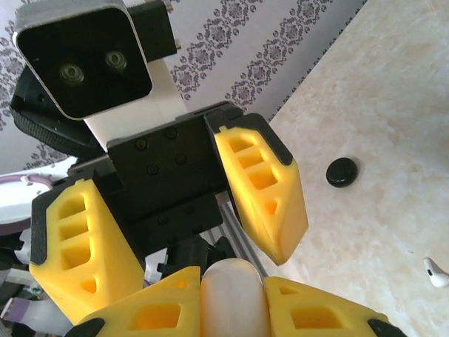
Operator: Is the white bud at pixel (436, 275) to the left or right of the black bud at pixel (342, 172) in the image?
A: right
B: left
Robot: A
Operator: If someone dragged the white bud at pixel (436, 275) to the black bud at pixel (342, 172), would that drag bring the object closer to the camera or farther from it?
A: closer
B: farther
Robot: B
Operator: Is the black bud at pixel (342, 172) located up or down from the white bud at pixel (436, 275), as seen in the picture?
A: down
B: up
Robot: B
